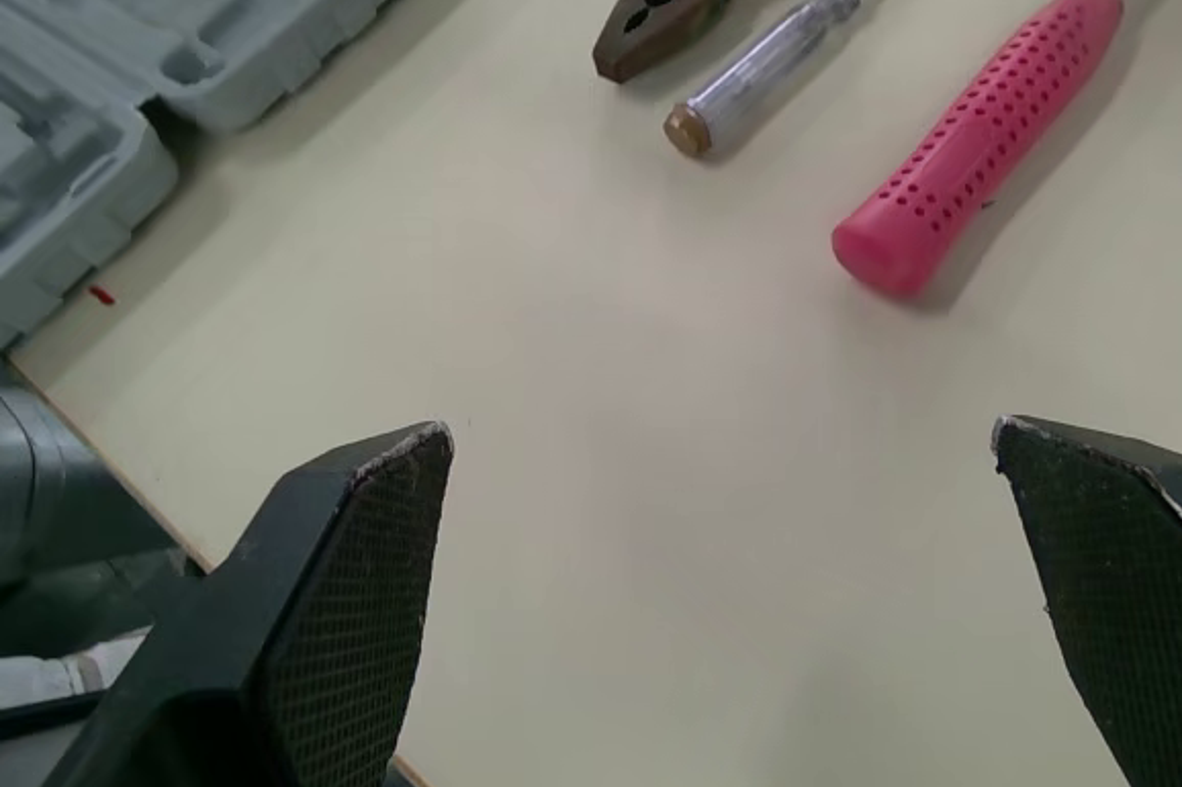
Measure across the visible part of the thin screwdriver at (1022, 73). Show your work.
Actual size ~ 2.1 cm
Edges: (998, 51), (1063, 110)
Size in the image = sqrt((1063 - 998)**2 + (110 - 51)**2) = 88 px
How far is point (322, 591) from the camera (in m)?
0.063
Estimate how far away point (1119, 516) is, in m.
0.075
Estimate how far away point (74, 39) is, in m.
0.257
